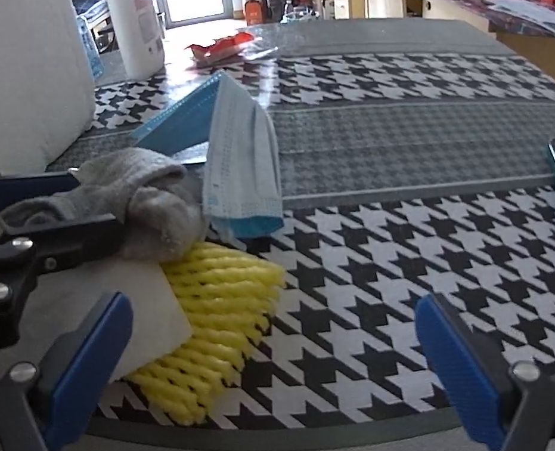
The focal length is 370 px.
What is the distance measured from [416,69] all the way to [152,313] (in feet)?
1.088

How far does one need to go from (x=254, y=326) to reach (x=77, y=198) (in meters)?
0.096

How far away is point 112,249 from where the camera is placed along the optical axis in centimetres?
13.9

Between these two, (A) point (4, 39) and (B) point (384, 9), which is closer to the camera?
(A) point (4, 39)

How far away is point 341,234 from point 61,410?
150 mm

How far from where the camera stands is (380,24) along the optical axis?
1.478 feet

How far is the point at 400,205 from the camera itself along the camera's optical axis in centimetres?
19.5

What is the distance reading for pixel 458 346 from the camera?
0.082 m

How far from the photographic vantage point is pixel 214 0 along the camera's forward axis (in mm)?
3272

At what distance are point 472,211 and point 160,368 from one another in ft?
0.575

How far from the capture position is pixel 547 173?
20.0 centimetres

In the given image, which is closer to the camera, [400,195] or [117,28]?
[400,195]

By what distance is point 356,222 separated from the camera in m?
0.190

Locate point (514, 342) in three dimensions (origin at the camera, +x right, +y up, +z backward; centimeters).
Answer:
(10.2, -5.3, -12.9)

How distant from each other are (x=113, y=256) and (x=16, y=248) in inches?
1.91

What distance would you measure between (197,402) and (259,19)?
3447 mm

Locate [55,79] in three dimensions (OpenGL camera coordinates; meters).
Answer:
(-0.180, 0.114, -0.238)

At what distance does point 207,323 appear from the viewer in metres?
0.132

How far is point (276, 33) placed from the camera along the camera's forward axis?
44.5 centimetres

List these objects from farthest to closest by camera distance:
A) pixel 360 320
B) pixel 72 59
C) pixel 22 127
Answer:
pixel 72 59 > pixel 22 127 > pixel 360 320

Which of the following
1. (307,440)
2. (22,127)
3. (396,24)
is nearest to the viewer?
(307,440)

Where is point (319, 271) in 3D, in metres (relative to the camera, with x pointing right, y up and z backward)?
(0.020, -0.022, -0.170)

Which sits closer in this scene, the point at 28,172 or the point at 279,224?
the point at 279,224
